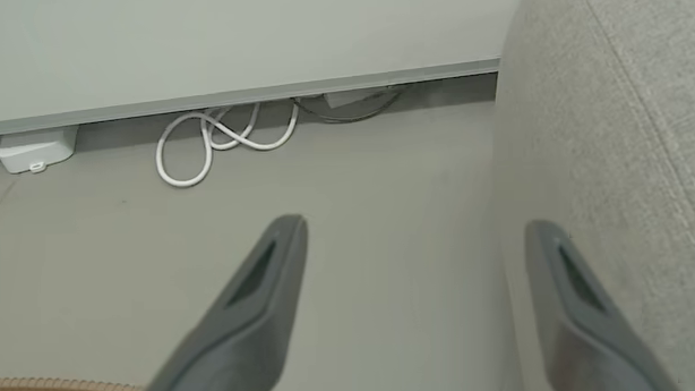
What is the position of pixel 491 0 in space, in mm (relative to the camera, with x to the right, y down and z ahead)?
(173, -236, 656)

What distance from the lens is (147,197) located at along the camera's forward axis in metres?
0.752

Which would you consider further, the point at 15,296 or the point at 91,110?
the point at 91,110

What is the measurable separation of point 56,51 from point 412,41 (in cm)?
43.5

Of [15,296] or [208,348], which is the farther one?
[15,296]

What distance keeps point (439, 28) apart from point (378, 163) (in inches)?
7.33

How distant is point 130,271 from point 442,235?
0.357 m

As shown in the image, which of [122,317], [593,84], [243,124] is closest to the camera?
[593,84]

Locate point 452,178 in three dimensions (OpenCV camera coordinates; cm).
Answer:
(13.0, -2.1, 68.1)

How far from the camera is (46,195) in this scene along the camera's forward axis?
0.791 m

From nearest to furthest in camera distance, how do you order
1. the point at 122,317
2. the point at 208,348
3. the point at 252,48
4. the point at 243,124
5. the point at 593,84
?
the point at 208,348 → the point at 593,84 → the point at 122,317 → the point at 252,48 → the point at 243,124

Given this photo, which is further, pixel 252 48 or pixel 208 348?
pixel 252 48

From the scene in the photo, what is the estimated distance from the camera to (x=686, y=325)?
15.6 centimetres

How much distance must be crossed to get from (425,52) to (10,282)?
0.565m

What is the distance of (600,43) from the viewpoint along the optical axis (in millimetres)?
258

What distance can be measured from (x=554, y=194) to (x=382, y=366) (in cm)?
31.4

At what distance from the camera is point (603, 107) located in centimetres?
23.3

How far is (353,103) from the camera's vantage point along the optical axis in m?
0.812

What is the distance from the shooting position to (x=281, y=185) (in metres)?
0.725

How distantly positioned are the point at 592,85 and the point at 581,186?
52 millimetres

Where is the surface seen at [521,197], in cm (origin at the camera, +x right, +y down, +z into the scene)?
(10.3, 0.1, 31.9)

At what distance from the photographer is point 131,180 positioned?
782 mm

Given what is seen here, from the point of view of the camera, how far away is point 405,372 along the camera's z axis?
1.673ft
